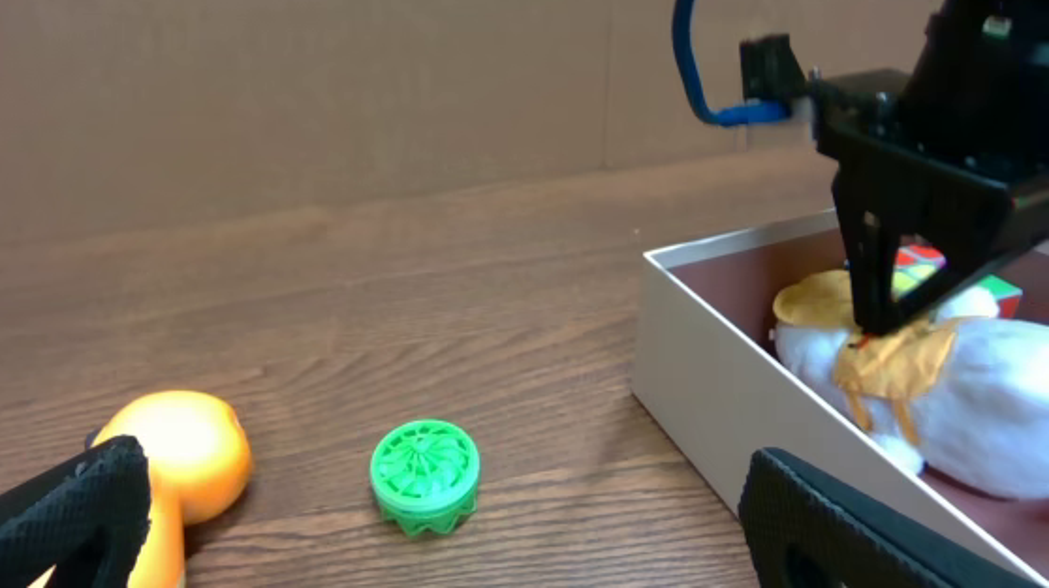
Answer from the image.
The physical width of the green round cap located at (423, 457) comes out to 4.8 cm.
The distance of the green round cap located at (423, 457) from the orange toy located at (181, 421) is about 11.0 cm.
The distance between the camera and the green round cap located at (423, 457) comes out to 28.4 cm.
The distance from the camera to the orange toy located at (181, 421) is 27.1 cm.
